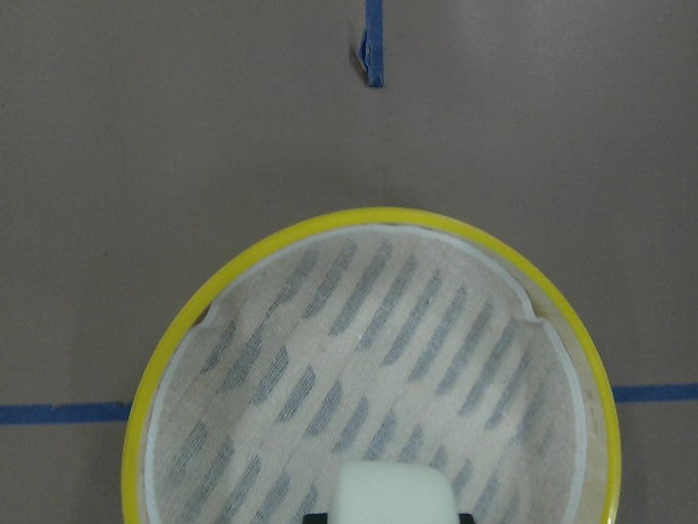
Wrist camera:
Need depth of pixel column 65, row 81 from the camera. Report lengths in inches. approximately 10.7 in
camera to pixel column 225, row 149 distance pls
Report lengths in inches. approximately 11.1 in
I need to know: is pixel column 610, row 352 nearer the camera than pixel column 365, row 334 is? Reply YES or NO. NO
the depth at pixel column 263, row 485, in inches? approximately 9.7 in
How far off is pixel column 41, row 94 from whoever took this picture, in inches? approximately 10.7 in
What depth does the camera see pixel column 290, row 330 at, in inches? approximately 10.0 in
